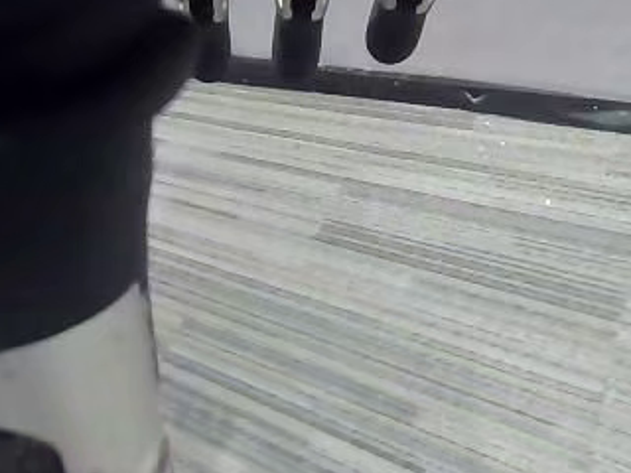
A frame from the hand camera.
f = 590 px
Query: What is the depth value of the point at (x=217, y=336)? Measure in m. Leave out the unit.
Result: 0.698
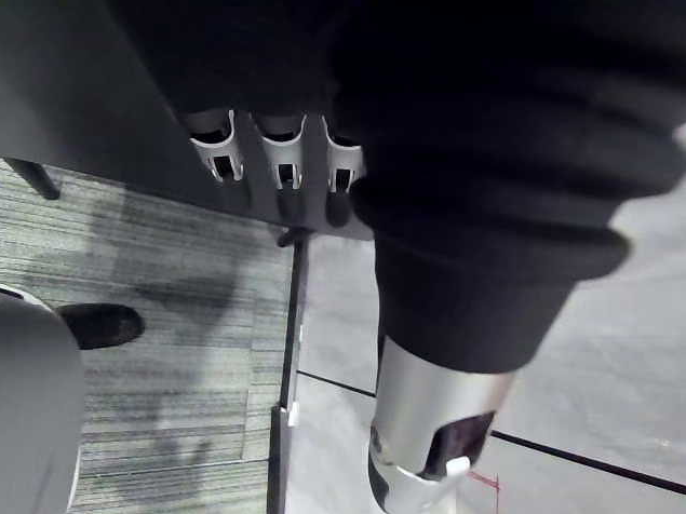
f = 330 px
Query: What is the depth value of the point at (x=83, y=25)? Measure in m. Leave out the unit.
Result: 0.083
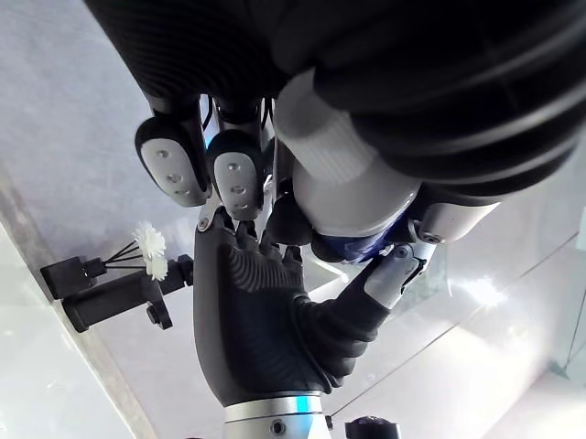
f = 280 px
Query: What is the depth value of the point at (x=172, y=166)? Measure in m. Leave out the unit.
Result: 0.098
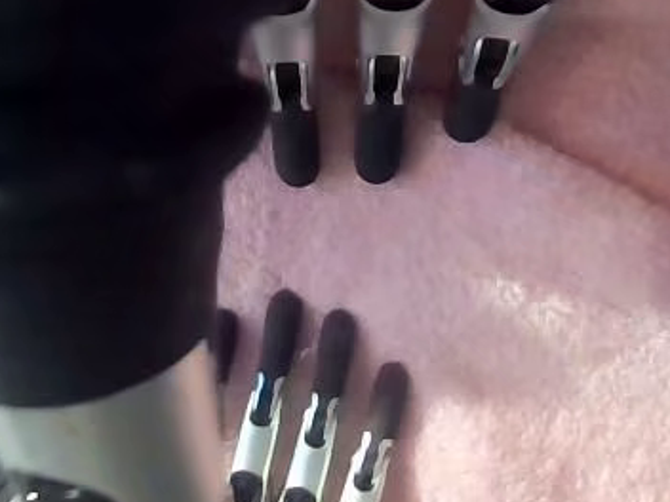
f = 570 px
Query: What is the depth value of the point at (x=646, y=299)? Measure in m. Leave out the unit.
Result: 0.148
